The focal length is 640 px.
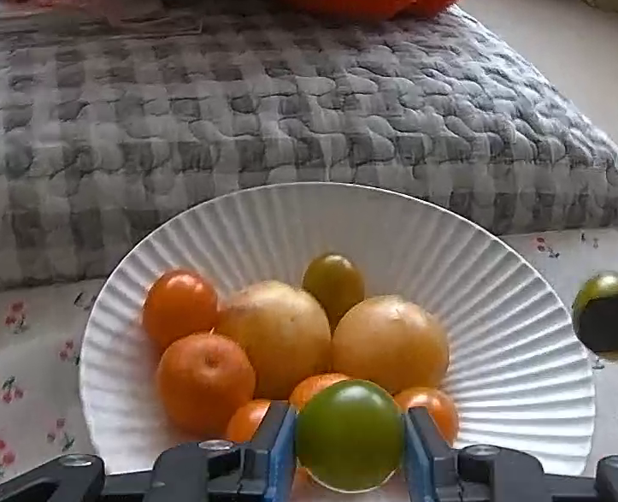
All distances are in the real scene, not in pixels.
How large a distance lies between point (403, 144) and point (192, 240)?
0.443ft

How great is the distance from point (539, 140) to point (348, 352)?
214mm

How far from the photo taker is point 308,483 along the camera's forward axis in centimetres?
23.2

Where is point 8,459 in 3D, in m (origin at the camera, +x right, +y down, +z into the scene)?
(-0.129, 0.087, 0.240)

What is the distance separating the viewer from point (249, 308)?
10.05 inches

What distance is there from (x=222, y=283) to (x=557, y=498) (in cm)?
22.0

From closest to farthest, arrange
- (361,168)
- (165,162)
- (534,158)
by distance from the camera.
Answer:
(165,162) → (361,168) → (534,158)

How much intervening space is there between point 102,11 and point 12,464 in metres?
0.302

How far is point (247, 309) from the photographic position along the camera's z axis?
0.838ft

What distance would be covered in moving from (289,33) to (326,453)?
13.13 inches

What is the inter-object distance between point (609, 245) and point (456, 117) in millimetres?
132

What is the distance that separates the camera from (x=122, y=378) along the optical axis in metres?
0.238

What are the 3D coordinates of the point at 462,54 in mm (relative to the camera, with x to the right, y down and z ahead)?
(107, -140, 428)

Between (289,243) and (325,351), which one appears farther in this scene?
(289,243)

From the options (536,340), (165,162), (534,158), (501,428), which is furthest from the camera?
(534,158)

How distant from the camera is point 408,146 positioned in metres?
0.355

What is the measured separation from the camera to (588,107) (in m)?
1.401

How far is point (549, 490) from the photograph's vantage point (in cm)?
8.4

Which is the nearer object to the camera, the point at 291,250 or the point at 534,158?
the point at 291,250

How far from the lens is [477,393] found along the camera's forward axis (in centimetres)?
26.7

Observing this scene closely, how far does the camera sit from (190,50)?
38.2 cm

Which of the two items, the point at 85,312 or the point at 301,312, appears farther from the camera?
the point at 85,312

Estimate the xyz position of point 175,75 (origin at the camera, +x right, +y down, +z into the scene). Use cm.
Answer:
(-7.8, -10.2, 35.6)
